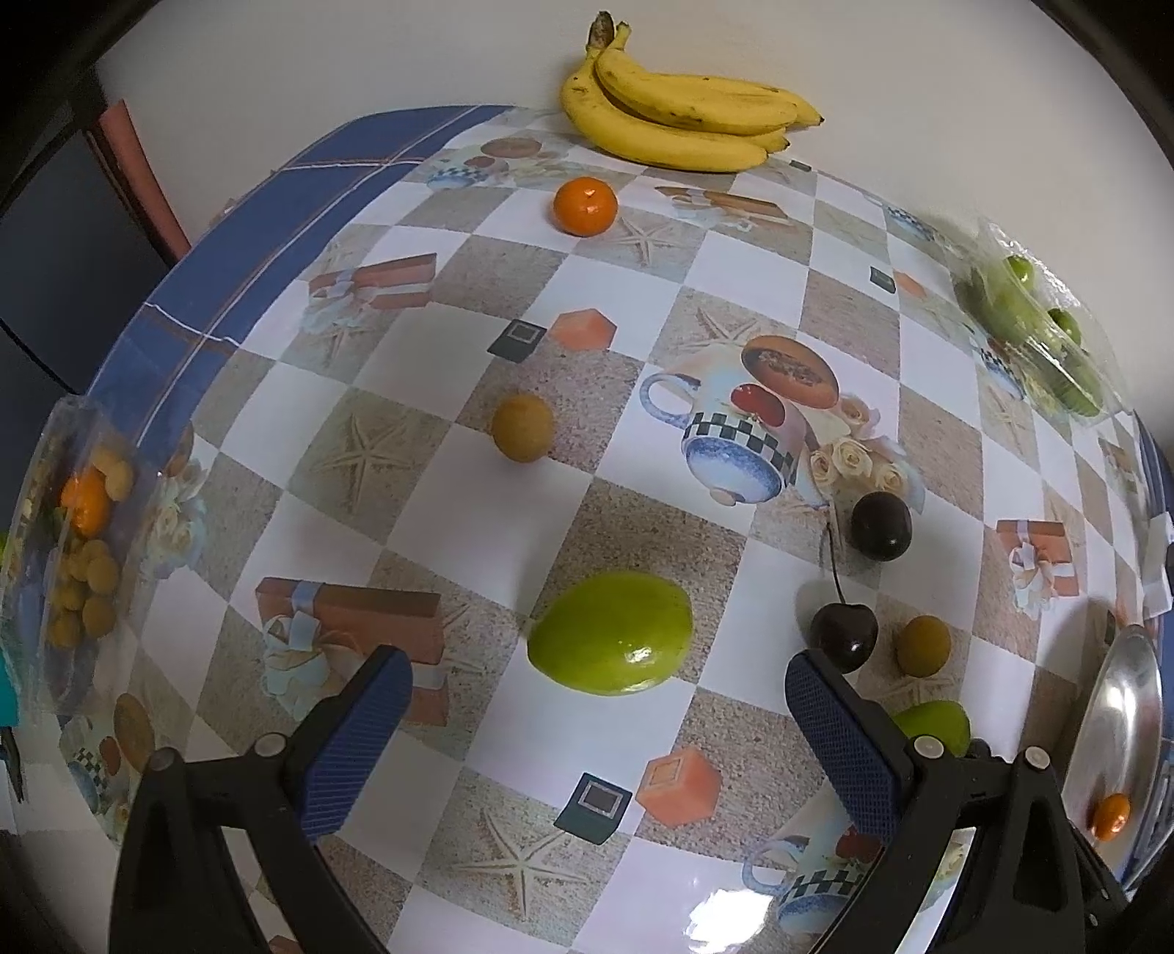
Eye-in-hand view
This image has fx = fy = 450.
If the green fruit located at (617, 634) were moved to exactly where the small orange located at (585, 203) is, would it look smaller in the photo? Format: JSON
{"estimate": "yes"}

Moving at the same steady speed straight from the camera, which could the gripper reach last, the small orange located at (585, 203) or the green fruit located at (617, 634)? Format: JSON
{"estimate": "the small orange"}

